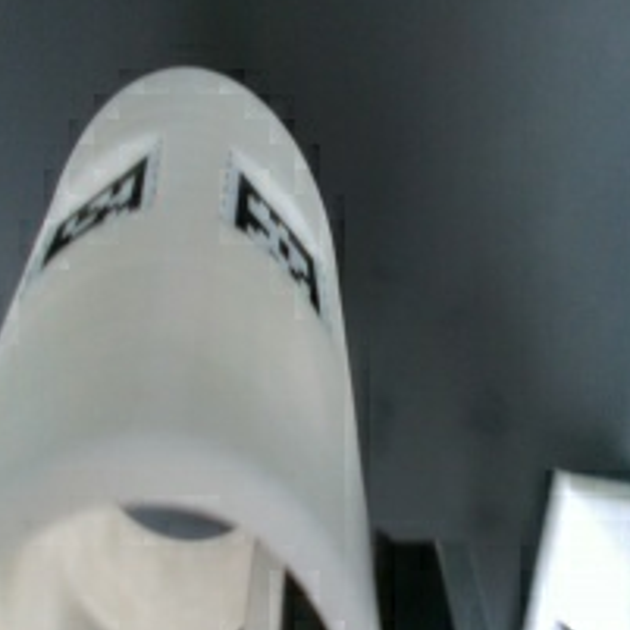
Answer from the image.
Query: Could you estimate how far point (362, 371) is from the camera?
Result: 0.192 m
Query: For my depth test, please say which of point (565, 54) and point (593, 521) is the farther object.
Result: point (593, 521)
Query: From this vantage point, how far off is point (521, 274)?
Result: 0.186 m
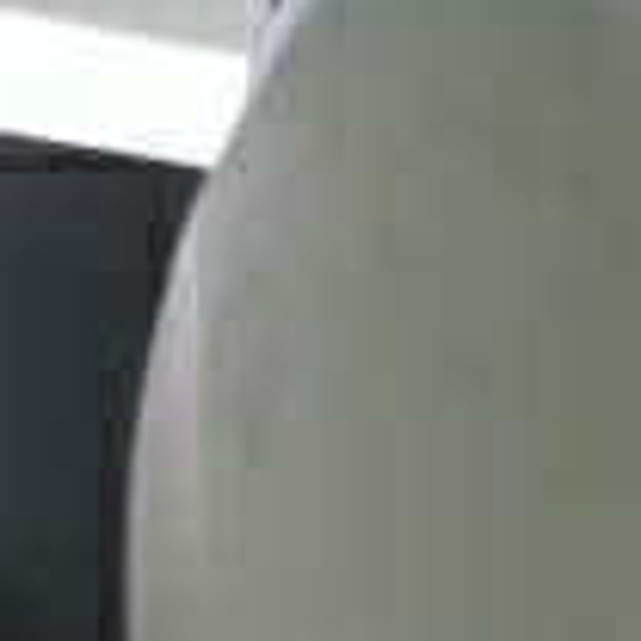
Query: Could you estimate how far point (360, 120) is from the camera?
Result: 0.066 m
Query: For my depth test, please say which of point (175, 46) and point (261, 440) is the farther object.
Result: point (175, 46)
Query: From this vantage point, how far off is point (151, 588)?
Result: 0.068 m
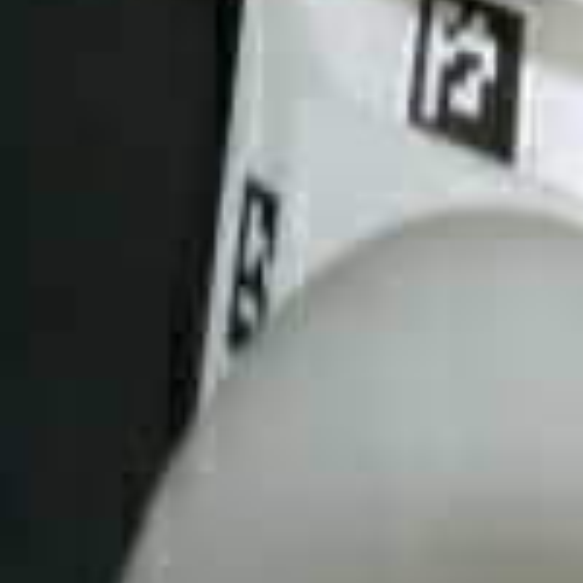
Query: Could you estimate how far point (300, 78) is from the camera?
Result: 0.172 m
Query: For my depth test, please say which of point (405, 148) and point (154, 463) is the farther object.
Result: point (154, 463)
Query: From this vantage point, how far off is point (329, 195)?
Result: 0.127 m
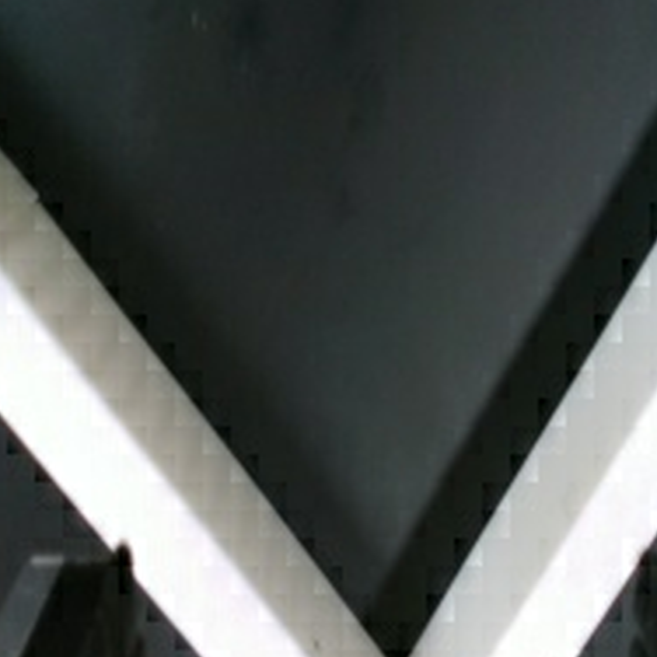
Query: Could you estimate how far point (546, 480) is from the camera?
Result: 0.175 m
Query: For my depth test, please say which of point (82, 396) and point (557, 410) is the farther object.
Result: point (557, 410)
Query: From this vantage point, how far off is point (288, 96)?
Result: 0.166 m
